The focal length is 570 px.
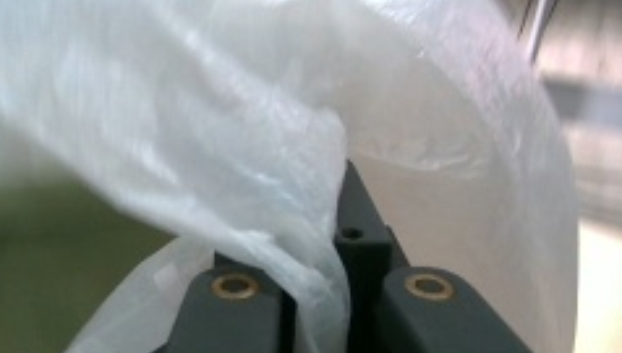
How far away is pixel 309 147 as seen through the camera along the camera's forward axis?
97 millimetres

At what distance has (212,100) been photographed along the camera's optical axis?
0.099 m

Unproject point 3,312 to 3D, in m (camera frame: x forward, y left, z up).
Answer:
(0.153, 0.088, -0.039)

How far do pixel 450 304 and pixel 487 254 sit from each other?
0.307ft

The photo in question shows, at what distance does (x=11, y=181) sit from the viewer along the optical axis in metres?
0.132

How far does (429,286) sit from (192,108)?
5.0cm

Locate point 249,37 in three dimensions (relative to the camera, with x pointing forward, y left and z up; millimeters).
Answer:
(121, 13, 30)

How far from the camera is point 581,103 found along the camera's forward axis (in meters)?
1.823

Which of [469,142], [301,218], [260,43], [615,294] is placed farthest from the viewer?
[615,294]

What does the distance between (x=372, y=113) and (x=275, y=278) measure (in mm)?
70

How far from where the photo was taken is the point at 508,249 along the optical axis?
158mm

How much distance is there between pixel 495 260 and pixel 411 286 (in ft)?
0.304

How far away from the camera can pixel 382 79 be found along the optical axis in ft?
0.454

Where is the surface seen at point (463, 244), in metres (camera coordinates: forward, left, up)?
(0.156, -0.040, -0.018)

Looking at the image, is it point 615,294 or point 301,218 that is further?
point 615,294

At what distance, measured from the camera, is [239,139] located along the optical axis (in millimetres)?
95

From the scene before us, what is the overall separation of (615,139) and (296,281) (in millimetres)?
2644

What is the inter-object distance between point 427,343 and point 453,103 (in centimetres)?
8.9

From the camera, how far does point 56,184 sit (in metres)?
0.136

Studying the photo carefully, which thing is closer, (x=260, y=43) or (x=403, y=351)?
(x=403, y=351)

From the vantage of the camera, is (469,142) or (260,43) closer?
(260,43)

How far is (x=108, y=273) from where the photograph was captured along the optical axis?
158mm

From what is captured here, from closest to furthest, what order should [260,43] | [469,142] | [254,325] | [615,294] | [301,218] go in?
[254,325] → [301,218] → [260,43] → [469,142] → [615,294]
